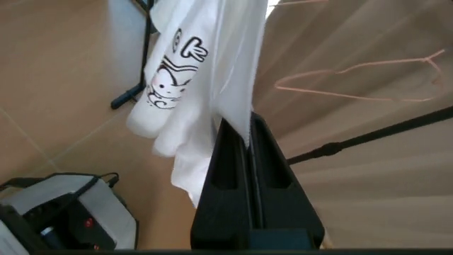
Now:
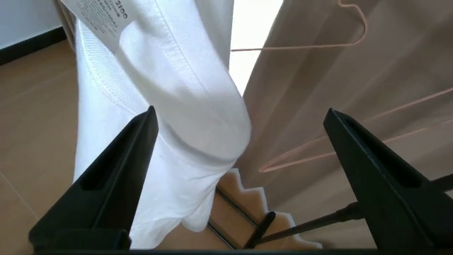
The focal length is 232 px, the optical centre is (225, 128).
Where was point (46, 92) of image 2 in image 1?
[20, 12]
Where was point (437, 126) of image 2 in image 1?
[398, 94]
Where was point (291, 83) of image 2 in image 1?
[290, 43]
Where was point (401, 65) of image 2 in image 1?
[385, 41]
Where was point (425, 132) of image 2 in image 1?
[388, 98]
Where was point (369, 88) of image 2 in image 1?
[356, 57]
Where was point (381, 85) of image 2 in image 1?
[366, 55]
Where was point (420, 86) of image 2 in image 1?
[394, 60]
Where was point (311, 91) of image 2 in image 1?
[307, 52]
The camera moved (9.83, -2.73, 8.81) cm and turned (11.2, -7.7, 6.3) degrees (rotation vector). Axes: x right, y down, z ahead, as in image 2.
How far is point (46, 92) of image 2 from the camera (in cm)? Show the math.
Match in image 1: (20, 12)
Lens distortion: small
Without the rotation = (20, 12) rotated by (-11.2, 7.7, -6.3) degrees = (73, 90)
Disparity in x = 73 - 46 = 27 px
Pixels from centre = 73 - 225 = -152 px
Depth = (focal length * move right - pixels from centre * move ahead) / disparity = (232 * 9.83 - (-152) * 8.81) / 27 = (2280.56 - (-1339.12)) / 27 = 3619.68 / 27 = 134.1 cm
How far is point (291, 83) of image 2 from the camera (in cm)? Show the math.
Match in image 1: (290, 43)
Lens distortion: small
Without the rotation = (290, 43) rotated by (-11.2, 7.7, -6.3) degrees = (313, 81)
Disparity in x = 313 - 291 = 22 px
Pixels from centre = 313 - 225 = 88 px
Depth = (focal length * move right - pixels from centre * move ahead) / disparity = (232 * 9.83 - 88 * 8.81) / 22 = (2280.56 - 775.28) / 22 = 1505.28 / 22 = 68.4 cm
